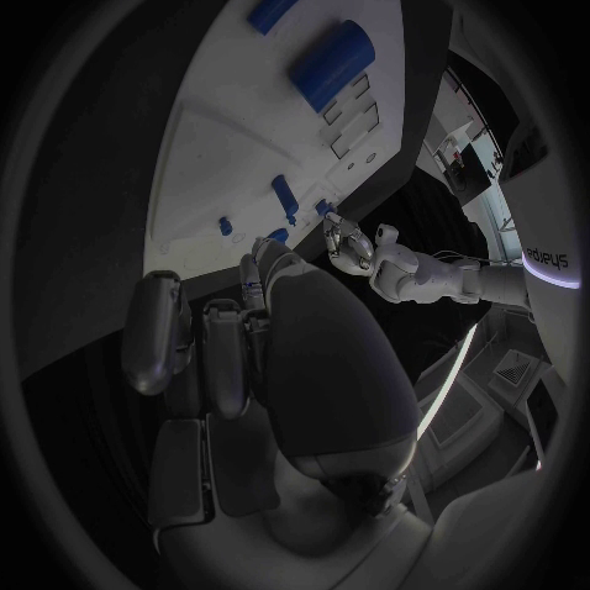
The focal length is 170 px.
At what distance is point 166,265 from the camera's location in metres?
0.18

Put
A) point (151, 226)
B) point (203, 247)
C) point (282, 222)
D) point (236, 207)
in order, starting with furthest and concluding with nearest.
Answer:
point (282, 222) > point (203, 247) > point (236, 207) > point (151, 226)

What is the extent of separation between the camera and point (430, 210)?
1000 mm

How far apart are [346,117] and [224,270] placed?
0.989ft

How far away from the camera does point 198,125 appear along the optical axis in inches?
2.94

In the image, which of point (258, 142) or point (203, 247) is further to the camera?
point (203, 247)

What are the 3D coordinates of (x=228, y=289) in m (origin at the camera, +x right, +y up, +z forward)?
(-0.184, 0.012, 0.441)

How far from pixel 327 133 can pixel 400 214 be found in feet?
4.01

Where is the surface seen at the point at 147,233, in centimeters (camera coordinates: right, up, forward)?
(-14.9, 5.0, 12.3)

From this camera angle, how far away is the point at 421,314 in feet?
3.32

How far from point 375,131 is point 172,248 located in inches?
12.24

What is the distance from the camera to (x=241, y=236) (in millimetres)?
256

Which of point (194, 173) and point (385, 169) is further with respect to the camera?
point (385, 169)

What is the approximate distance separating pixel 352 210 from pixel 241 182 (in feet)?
1.47

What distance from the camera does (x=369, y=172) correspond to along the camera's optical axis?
300mm

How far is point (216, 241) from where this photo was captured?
0.725 ft

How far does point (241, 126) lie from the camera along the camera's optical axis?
10.1 centimetres

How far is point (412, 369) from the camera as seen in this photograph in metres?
1.03

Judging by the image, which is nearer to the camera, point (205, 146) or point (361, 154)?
point (205, 146)

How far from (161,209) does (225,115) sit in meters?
0.08

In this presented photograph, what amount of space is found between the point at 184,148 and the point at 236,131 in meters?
0.04

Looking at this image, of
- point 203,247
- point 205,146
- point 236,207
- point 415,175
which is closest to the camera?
point 205,146

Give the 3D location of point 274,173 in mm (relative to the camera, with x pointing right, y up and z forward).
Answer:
(-21, 105, 160)
